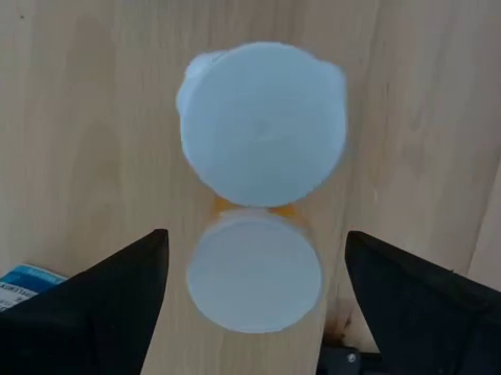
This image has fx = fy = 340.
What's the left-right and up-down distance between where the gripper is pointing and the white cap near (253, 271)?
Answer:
left: 0.4 centimetres and down: 0.5 centimetres
